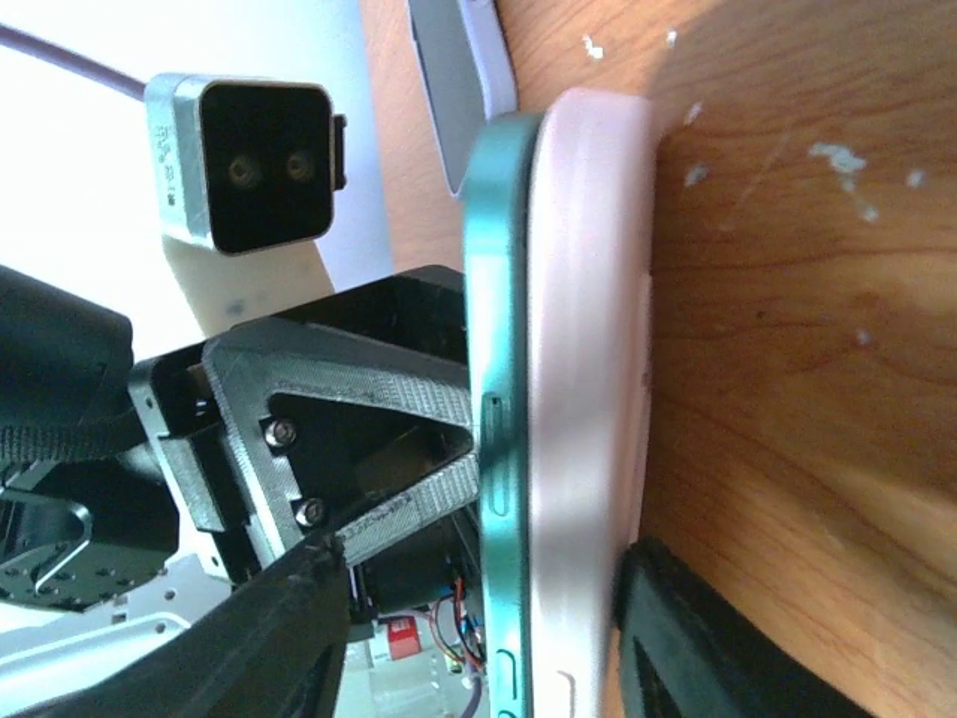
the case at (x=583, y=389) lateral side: right
